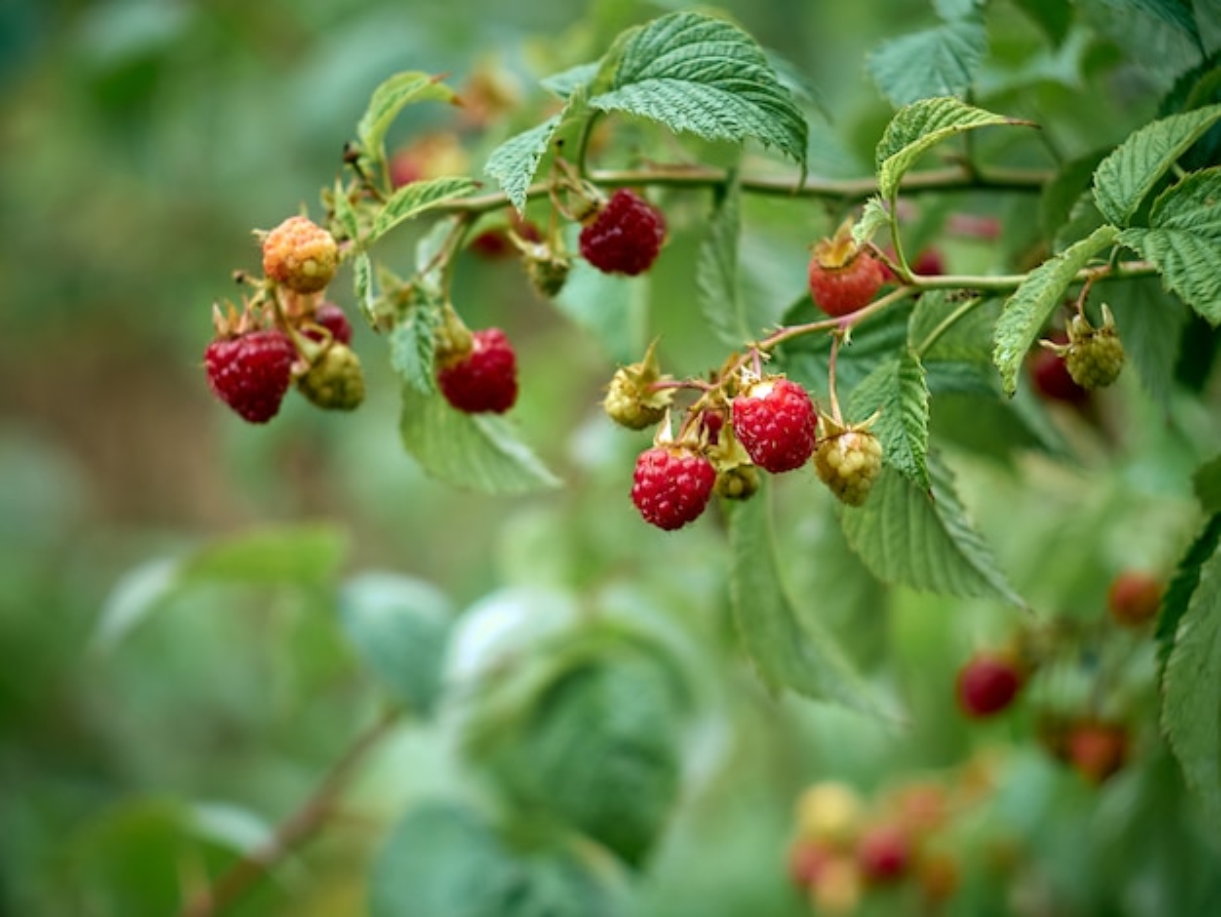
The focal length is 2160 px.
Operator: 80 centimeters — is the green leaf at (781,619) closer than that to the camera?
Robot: yep
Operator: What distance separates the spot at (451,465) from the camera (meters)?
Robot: Roughly 0.538 meters from the viewpoint.
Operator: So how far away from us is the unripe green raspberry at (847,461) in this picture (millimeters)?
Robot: The unripe green raspberry at (847,461) sits about 436 millimeters away.
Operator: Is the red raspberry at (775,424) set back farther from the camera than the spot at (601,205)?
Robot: nope
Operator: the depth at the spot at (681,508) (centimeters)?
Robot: Its depth is about 44.6 centimeters.
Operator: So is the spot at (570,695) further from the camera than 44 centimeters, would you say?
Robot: yep
